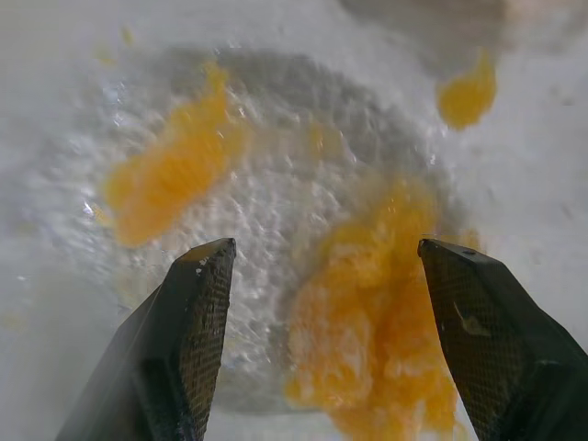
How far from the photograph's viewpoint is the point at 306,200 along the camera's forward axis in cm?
12.7

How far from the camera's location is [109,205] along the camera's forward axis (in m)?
0.131

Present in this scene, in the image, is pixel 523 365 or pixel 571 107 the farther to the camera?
pixel 571 107

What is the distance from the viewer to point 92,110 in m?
0.131

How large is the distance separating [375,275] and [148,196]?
0.083m

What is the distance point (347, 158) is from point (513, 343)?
77 mm

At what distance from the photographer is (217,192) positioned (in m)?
0.127

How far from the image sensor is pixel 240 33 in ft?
0.406

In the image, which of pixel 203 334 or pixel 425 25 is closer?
pixel 203 334

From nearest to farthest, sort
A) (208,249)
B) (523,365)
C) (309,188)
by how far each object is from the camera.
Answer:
(523,365) < (208,249) < (309,188)

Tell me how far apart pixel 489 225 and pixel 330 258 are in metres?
0.057

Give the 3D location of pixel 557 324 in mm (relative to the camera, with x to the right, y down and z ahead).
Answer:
(48, 19, 65)

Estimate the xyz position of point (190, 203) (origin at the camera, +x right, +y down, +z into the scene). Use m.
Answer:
(-0.035, -0.006, 0.127)

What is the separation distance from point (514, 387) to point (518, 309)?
14 millimetres

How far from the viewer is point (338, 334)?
0.117 metres

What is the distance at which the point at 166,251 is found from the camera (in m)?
0.132

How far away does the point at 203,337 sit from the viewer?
0.073 m

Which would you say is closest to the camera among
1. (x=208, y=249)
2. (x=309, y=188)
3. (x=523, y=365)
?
(x=523, y=365)

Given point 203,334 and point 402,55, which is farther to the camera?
point 402,55

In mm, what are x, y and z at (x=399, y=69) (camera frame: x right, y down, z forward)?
(36, -51, 122)

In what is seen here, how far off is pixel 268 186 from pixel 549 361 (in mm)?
93

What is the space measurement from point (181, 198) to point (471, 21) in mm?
115

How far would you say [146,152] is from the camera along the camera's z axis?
0.128m
